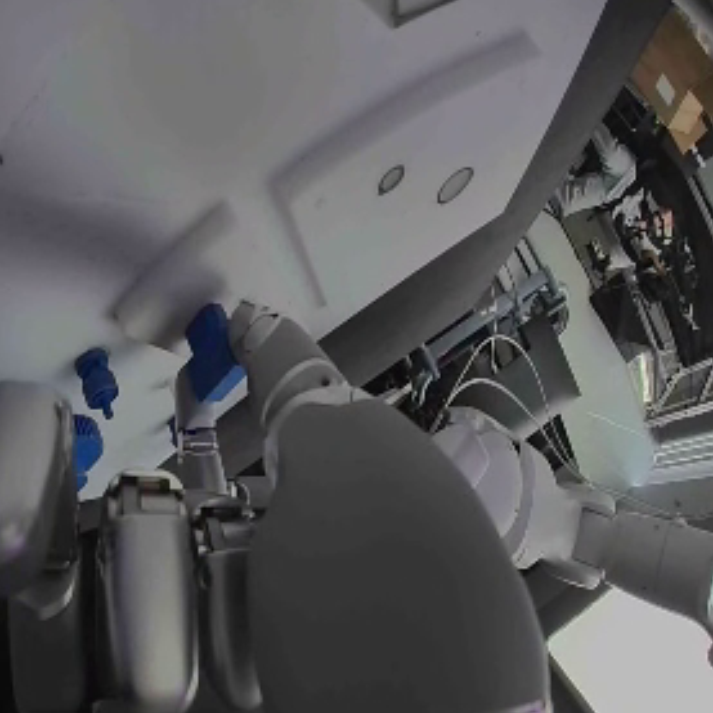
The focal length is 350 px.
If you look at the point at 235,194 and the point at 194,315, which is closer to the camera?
the point at 235,194

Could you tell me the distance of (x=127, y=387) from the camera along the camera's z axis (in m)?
0.141

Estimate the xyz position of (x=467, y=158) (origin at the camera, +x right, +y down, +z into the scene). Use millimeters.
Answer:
(54, -75, 158)

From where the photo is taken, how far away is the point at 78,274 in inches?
3.03

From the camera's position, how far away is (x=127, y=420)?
165 mm

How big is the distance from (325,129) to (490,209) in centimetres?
18.1

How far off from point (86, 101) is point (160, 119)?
19 mm

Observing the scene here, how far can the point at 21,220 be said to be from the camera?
0.167ft

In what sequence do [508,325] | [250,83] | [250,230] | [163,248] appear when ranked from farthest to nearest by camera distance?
[508,325] > [250,230] > [163,248] > [250,83]

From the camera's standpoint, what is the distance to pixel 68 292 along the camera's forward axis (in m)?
0.078

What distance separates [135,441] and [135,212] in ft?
0.534

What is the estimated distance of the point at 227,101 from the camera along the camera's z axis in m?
0.074

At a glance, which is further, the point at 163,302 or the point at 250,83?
the point at 163,302

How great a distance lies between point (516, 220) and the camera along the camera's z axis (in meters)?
0.336

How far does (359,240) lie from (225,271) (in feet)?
0.228

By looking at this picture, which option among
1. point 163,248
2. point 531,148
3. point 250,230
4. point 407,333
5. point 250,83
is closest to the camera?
point 250,83

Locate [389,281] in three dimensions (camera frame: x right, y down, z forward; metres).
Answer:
(0.024, -0.042, 0.248)

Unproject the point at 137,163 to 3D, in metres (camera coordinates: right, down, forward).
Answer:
(-0.048, -0.040, 0.069)

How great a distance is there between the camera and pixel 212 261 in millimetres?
111

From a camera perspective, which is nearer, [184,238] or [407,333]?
[184,238]

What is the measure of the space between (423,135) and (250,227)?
0.069 metres

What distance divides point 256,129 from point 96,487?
236 mm

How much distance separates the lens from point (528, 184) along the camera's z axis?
27.5cm
